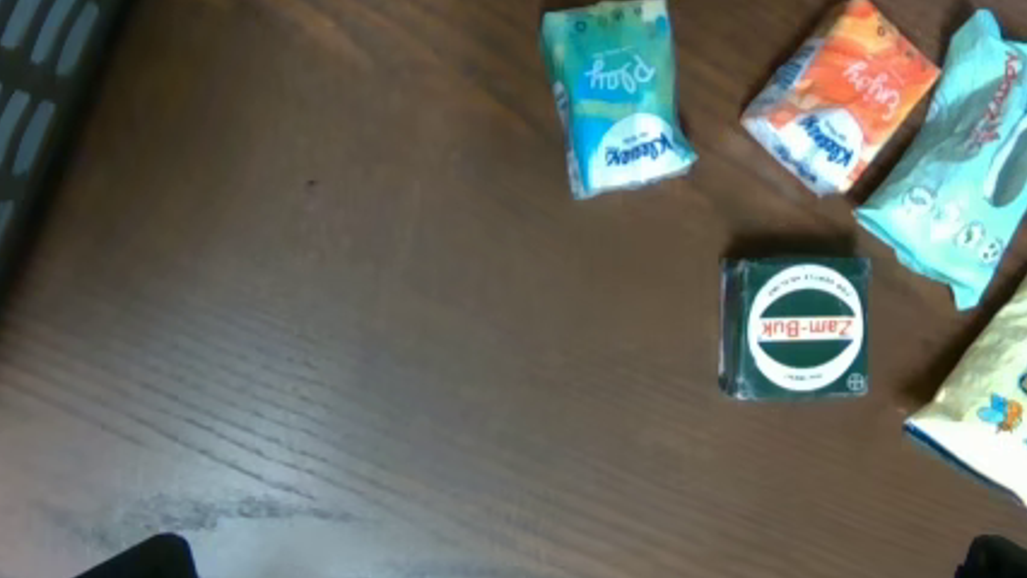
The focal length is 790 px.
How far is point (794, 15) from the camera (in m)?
0.359
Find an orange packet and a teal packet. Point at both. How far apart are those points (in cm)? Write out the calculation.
Orange packet: at (857, 78), depth ≈ 33.2 cm
Teal packet: at (946, 208), depth ≈ 34.1 cm
Offset across the image ≈ 6.9 cm
Depth offset = 34.1 − 33.2 = 0.9 cm
Distance = √(offset across the image² + depth offset²) = √(6.9² + 0.9²) = 7.0 cm
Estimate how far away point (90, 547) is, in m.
0.318
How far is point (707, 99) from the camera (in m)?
0.354
